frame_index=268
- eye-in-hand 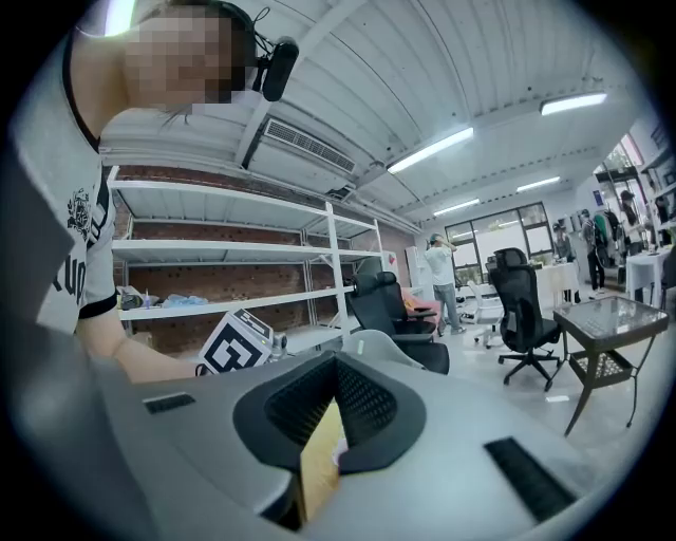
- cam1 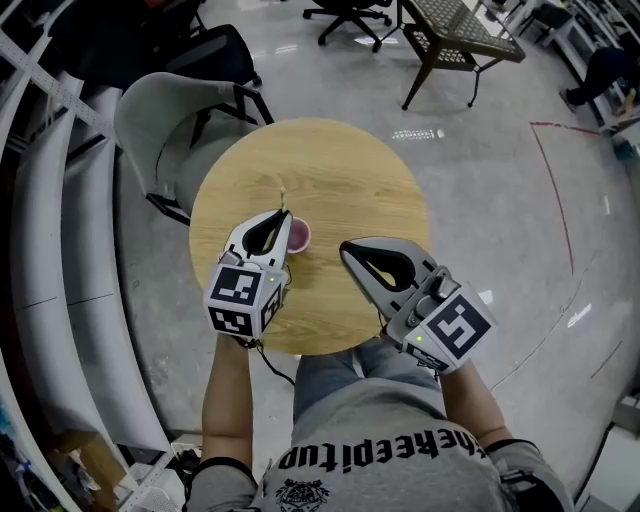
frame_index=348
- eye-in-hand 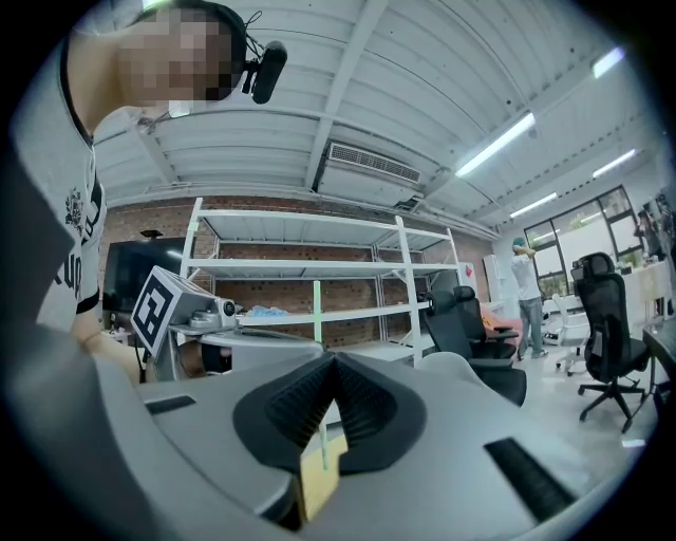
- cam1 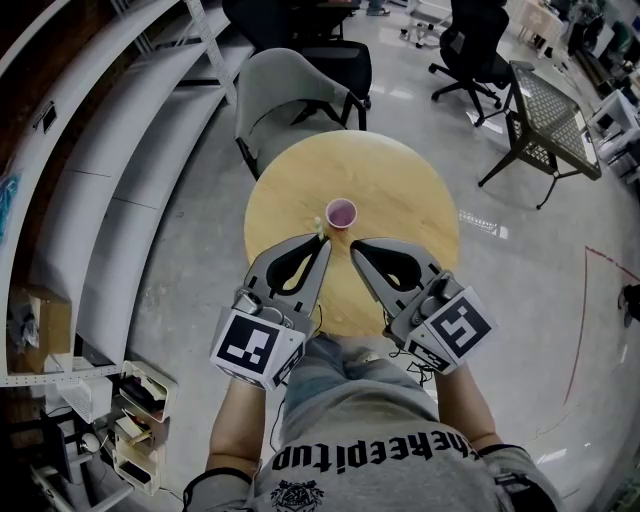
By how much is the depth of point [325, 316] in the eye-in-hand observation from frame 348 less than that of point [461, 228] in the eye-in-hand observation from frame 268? 2.80 metres
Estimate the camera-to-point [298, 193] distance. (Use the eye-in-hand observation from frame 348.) 1.85 metres
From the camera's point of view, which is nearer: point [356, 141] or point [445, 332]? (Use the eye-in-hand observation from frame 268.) point [356, 141]
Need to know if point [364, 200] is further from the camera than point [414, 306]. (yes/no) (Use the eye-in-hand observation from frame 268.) yes
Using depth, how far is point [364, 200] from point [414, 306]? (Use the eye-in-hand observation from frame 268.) 1.91 metres
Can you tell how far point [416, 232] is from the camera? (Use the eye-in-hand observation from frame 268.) 4.73 metres
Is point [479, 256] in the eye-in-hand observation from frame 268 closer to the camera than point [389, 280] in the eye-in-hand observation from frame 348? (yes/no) no
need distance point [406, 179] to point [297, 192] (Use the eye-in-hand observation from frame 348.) 1.36 metres
